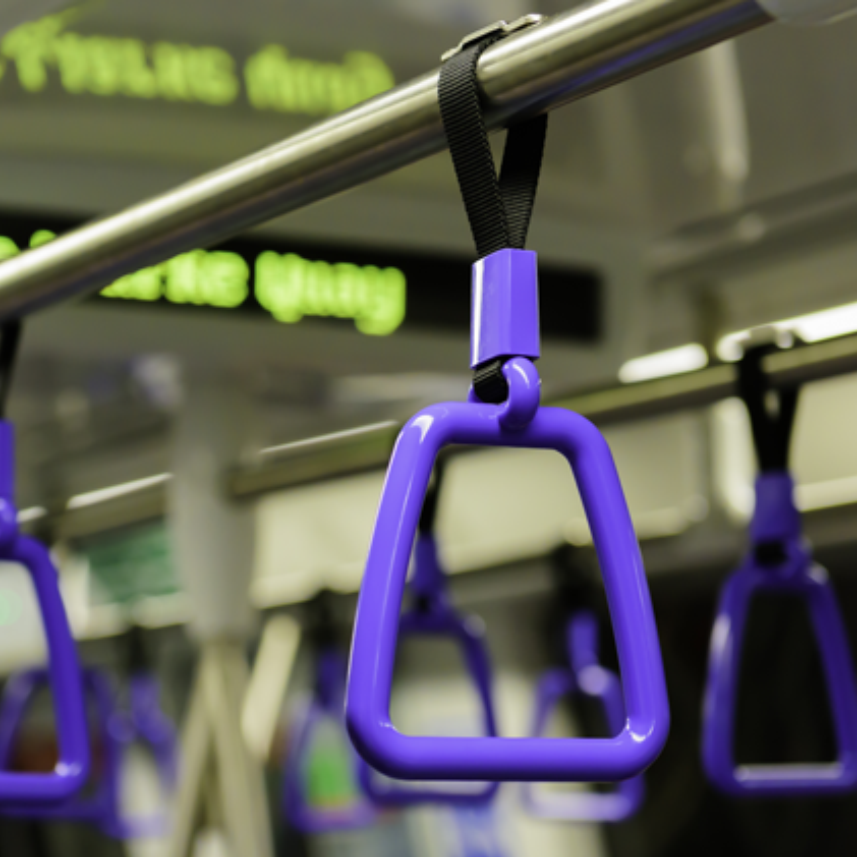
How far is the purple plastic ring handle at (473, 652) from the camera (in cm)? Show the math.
Endpoints: (421, 532), (427, 804)
Physical span ~ 19.3 cm
Apparent span = sqrt((427 - 421)**2 + (804 - 532)**2) = 272 px
Focal length ~ 3990 px
Distance from the camera = focal length * physical span / apparent span = 3990 * 19.3 / 272 = 283.1 cm
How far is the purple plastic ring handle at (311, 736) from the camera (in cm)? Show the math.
Endpoints: (320, 655), (357, 828)
Physical span ~ 19.6 cm
Apparent span = sqrt((357 - 320)**2 + (828 - 655)**2) = 177 px
Distance from the camera = focal length * physical span / apparent span = 3990 * 19.6 / 177 = 441.8 cm
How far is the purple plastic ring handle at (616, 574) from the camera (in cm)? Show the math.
Endpoints: (491, 404), (491, 781)
Physical span ~ 17.0 cm
Apparent span = 781 - 404 = 377 px
Distance from the camera = focal length * physical span / apparent span = 3990 * 17.0 / 377 = 179.9 cm
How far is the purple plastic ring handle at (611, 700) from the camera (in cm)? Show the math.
Endpoints: (581, 609), (581, 822)
Physical span ~ 20.8 cm
Apparent span = 822 - 609 = 213 px
Distance from the camera = focal length * physical span / apparent span = 3990 * 20.8 / 213 = 389.6 cm
